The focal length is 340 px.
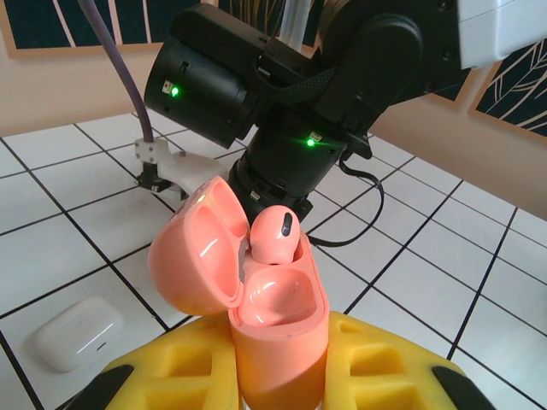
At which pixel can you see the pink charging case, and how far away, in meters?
(278, 316), 0.075 meters

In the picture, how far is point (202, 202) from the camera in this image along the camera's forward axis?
8.0cm

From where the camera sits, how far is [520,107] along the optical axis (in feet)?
1.990

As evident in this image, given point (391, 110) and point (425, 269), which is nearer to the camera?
point (425, 269)

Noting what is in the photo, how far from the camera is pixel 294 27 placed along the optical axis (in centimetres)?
81.1

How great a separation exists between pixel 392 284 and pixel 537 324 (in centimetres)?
17.2

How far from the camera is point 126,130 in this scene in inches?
21.75

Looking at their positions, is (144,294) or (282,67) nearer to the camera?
(282,67)

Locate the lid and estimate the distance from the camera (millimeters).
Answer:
[192, 248], 62 millimeters

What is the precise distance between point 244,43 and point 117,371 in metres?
0.170

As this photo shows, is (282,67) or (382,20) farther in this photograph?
(282,67)

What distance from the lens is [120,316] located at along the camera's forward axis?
0.965 feet

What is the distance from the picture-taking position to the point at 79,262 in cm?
33.5

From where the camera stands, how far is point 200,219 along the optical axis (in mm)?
77

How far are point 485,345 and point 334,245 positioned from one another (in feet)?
0.622

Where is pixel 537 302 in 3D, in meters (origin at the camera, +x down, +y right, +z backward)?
(0.119, 0.330, -0.416)

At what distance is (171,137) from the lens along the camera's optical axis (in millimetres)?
563

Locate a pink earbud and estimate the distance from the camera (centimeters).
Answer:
[275, 237], 9.4 centimeters

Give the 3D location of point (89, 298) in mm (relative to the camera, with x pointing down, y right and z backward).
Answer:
(80, -160, -295)

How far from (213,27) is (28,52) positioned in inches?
16.77
